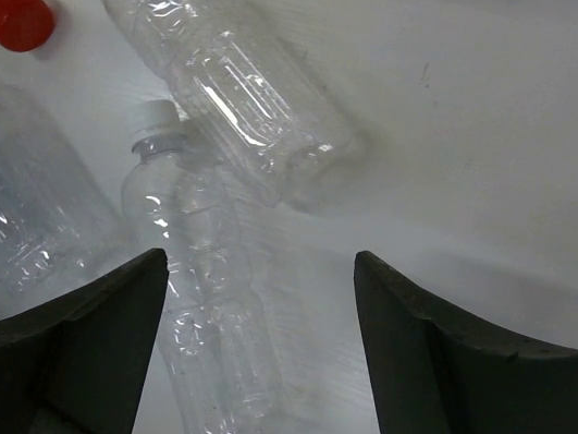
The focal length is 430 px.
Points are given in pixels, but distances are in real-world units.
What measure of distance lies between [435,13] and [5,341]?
0.251 meters

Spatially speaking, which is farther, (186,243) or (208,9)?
(186,243)

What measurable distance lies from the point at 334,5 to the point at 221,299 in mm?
192

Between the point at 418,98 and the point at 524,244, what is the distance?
0.328 ft

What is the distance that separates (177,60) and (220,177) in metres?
0.078

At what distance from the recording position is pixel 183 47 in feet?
0.702

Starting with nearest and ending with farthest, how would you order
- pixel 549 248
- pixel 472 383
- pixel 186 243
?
1. pixel 472 383
2. pixel 549 248
3. pixel 186 243

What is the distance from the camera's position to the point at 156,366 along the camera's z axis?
0.289m

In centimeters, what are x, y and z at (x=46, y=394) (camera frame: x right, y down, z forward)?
(-4.2, 3.0, 7.2)

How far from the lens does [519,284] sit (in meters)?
0.242

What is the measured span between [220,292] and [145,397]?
0.095m

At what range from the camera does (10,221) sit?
11.74 inches

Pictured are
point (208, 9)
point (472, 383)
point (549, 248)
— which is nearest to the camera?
point (472, 383)

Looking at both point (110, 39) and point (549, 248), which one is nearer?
point (549, 248)

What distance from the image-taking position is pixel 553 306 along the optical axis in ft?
0.786

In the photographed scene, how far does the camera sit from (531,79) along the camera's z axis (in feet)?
0.759

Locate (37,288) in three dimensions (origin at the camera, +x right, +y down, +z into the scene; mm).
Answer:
(-181, 51, 301)

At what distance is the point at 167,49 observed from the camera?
217 mm

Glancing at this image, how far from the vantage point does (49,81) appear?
286 mm

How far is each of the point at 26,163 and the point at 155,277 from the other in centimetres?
22.2

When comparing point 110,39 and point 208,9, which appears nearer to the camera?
point 208,9

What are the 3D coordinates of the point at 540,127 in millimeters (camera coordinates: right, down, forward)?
(136, -49, 233)

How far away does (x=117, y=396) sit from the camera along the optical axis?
0.104 metres
